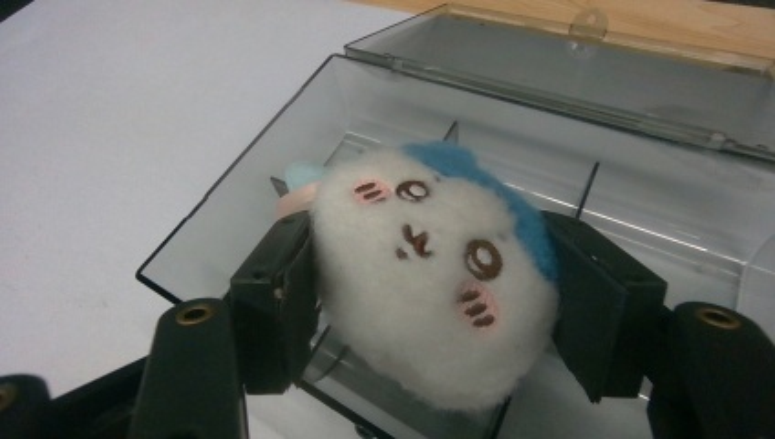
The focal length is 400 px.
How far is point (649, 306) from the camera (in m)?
0.063
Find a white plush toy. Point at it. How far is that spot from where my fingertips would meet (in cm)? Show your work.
Where the fingertips would meet: at (418, 242), depth ~ 11.2 cm
White plush toy: at (434, 249), depth ~ 7.1 cm
Forward = object depth - fingertip depth = 7.1 - 11.2 = -4.1 cm
Right of the fingertips ~ 0.0 cm
Down from the fingertips ~ -0.1 cm
Straight-line distance = sqrt(forward**2 + right**2 + down**2) = sqrt((-4.1)**2 + 0.0**2 + (-0.1)**2) = 4.1 cm
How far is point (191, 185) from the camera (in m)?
0.212
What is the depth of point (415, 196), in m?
0.076
